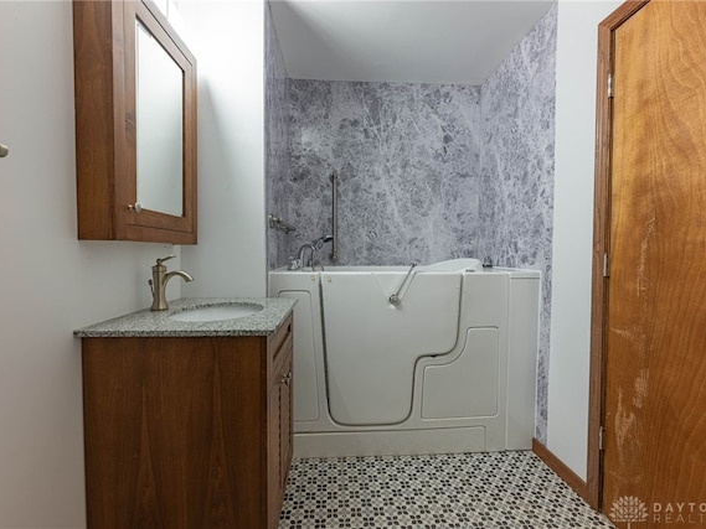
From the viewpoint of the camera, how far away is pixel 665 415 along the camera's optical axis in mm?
1339

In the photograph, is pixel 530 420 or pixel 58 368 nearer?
pixel 58 368

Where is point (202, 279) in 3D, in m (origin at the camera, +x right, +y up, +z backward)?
(-0.75, -0.07, -1.94)

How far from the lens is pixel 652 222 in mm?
1385

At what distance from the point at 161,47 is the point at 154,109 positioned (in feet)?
0.81

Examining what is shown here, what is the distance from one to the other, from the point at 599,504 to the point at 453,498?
1.97ft

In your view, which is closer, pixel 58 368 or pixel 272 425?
pixel 58 368

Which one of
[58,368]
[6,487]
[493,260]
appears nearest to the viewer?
[6,487]

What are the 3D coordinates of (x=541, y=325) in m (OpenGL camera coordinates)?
(1.02, -0.33, -2.10)

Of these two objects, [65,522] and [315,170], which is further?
[315,170]

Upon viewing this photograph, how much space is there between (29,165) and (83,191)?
0.19 meters

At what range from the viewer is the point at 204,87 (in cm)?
191

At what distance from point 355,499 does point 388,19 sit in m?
2.44

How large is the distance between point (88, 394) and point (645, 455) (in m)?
1.91

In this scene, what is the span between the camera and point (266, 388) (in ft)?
3.97

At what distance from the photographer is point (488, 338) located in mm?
2133

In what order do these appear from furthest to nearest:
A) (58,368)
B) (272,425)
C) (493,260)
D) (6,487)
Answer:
(493,260) → (272,425) → (58,368) → (6,487)

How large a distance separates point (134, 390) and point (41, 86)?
89 centimetres

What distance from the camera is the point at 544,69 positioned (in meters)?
2.12

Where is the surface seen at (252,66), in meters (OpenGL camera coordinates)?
(-0.50, 0.98, -1.92)

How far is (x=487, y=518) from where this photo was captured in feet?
5.26

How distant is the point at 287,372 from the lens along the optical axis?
1.64 m

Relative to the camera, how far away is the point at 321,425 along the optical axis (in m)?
2.08
